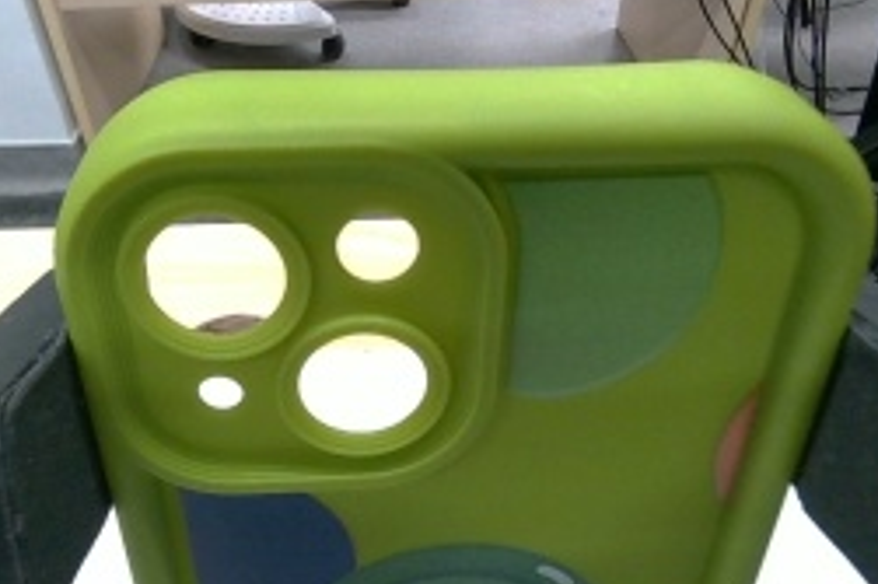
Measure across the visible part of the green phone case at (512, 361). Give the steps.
True size: about 7.5 cm
Edges: (78, 361), (830, 361)
Apparent size = 830 - 78 = 752 px
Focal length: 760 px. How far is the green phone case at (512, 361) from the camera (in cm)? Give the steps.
Depth = focal length * true size / apparent size = 760 * 7.5 / 752 = 7.6 cm
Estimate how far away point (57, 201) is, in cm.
142.5
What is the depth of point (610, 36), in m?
1.846
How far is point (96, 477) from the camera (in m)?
0.080
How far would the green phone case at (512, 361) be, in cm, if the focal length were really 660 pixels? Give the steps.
Depth = focal length * true size / apparent size = 660 * 7.5 / 752 = 6.6 cm
